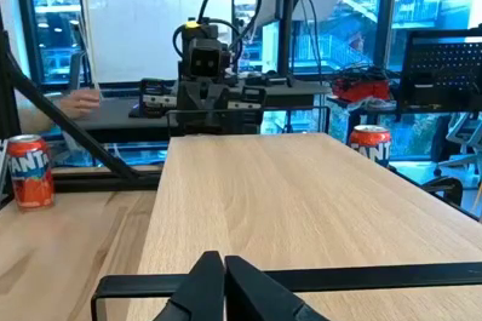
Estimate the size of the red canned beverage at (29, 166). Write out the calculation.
Physical size ≈ 12.9 cm
Opposite edges: (25, 134), (36, 207)
Size in the image = √((36 − 25)² + (207 − 134)²) = 74 px
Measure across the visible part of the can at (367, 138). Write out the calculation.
Physical size ≈ 6.9 cm
Opposite edges: (352, 131), (389, 149)
Size in the image = √((389 − 352)² + (149 − 131)²) = 41 px
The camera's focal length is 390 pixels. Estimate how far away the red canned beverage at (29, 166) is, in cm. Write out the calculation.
Depth = focal length × physical size ÷ size in the image = 390 × 12.9 ÷ 74 = 68.0 cm
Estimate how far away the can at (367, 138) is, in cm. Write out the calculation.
Depth = focal length × physical size ÷ size in the image = 390 × 6.9 ÷ 41 = 65.6 cm
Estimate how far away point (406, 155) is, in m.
3.695
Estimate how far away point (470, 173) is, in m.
3.487
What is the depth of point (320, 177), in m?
0.316
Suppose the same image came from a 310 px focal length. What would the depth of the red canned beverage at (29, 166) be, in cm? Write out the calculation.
Depth = focal length × physical size ÷ size in the image = 310 × 12.9 ÷ 74 = 54.0 cm
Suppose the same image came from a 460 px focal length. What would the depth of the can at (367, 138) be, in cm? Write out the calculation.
Depth = focal length × physical size ÷ size in the image = 460 × 6.9 ÷ 41 = 77.4 cm
